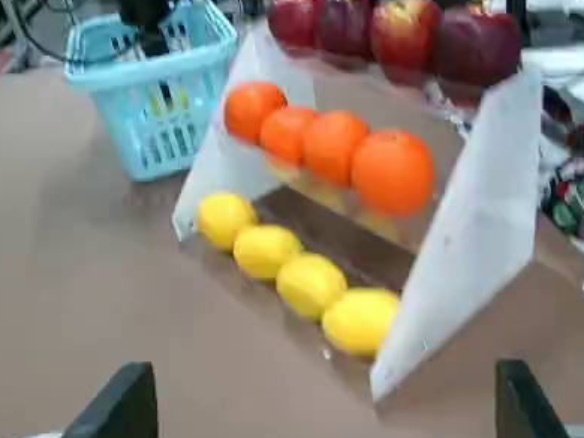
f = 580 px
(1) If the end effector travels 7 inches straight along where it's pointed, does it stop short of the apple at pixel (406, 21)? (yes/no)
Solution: Yes
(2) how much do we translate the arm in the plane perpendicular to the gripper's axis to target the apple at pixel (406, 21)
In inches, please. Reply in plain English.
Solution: Move 1.8 inches right and 5.3 inches up.
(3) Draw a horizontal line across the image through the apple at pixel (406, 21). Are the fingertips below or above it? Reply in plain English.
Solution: The fingertips appear below the apple at pixel (406, 21) in the image.
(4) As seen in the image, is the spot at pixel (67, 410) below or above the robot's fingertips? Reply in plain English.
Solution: The spot at pixel (67, 410) appears below the robot's fingertips in the image.
